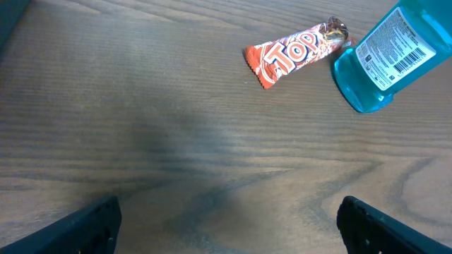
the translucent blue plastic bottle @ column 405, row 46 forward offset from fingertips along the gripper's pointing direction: 14.8 centimetres.
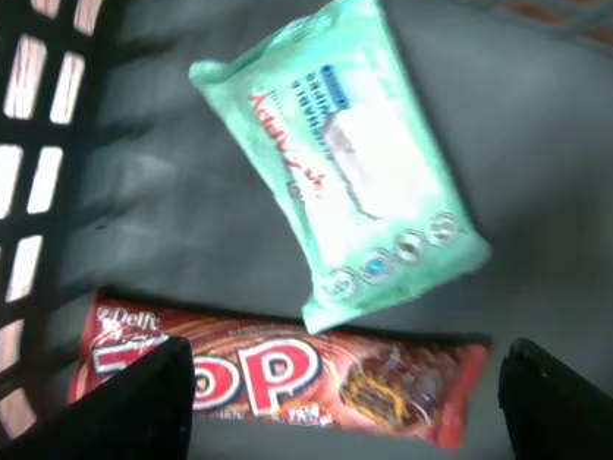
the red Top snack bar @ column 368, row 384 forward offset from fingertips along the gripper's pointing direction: 7.8 centimetres.
